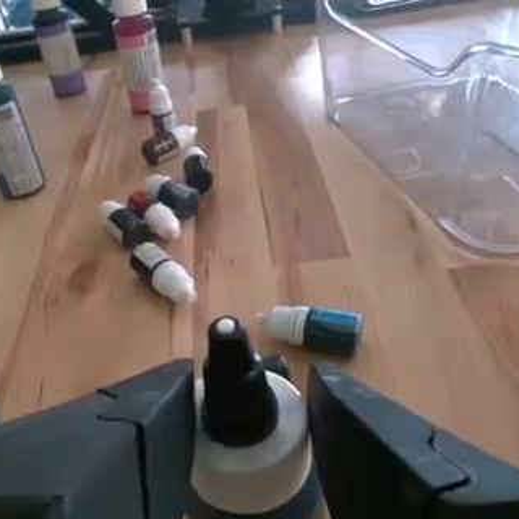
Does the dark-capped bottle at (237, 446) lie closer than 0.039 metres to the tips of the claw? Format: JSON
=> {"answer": true}
